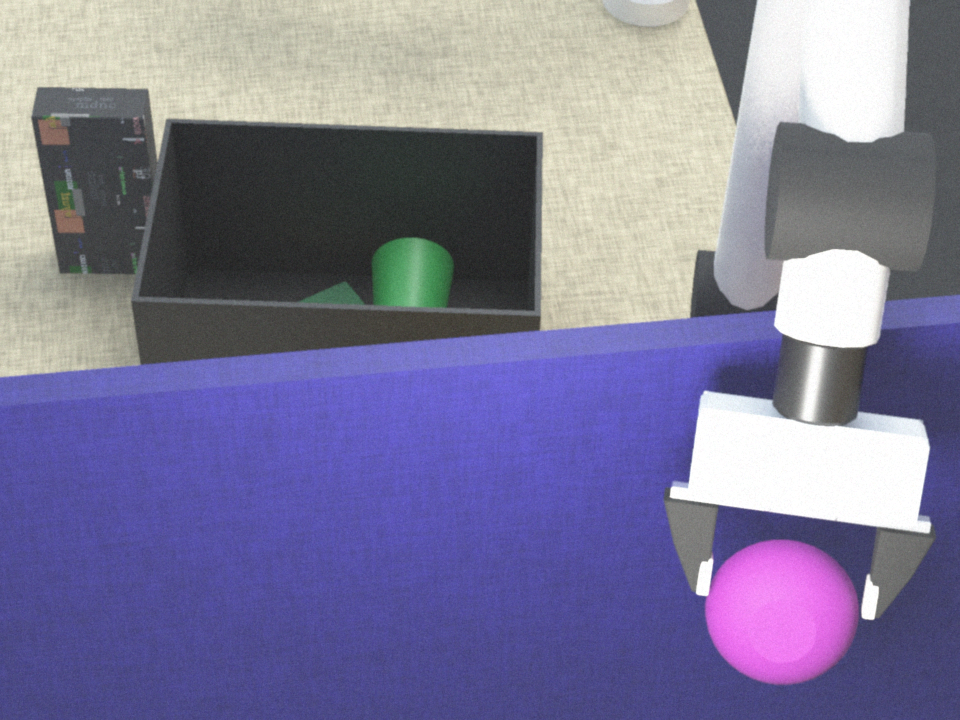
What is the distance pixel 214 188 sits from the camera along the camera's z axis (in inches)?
66.75

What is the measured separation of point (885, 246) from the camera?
1005 mm

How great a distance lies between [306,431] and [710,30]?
8.084 ft

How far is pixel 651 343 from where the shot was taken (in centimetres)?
109.9

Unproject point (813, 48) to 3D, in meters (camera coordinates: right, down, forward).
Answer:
(0.165, -0.155, 1.026)

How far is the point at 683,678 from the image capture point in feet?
4.413

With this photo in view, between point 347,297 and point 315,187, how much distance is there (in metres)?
0.095

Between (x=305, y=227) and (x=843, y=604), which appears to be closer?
(x=843, y=604)

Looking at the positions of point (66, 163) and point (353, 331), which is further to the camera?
point (66, 163)

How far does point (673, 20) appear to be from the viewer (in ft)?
6.567

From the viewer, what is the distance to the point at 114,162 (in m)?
1.668

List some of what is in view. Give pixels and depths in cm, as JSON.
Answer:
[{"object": "box", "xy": [96, 174], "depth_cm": 167.8}]

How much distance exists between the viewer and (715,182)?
185.9 centimetres

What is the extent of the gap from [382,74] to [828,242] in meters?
0.998

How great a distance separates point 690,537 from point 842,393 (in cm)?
11.3

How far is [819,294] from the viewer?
1.020 meters

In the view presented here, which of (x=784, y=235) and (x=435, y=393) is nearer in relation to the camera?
(x=784, y=235)

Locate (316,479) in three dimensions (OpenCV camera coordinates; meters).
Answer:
(-0.090, 0.066, 1.140)
